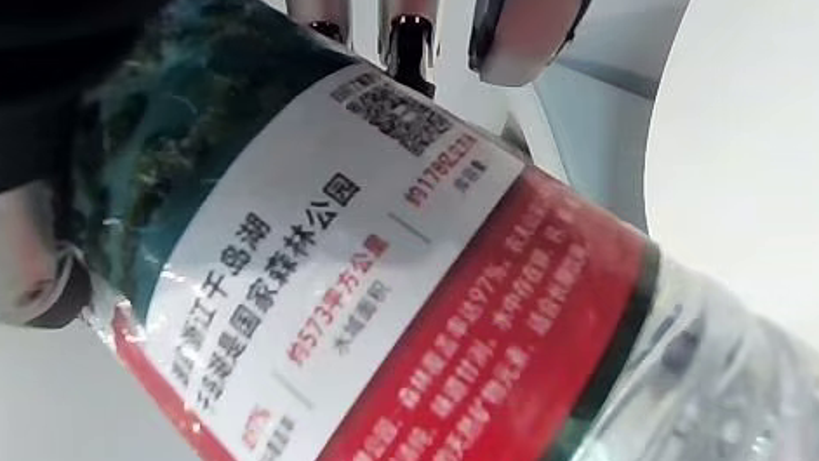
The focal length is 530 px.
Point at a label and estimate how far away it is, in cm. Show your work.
Pixel: (388, 308)
Opposite edges: (207, 197), (546, 459)
Size in the image = sqrt((546 - 207)^2 + (459 - 197)^2) = 428 px
Real size: about 5.3 cm
Distance = focal length * real size / size in the image = 530 * 5.3 / 428 = 6.6 cm
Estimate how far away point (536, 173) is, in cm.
7.9
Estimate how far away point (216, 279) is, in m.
0.070
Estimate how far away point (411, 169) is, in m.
0.072
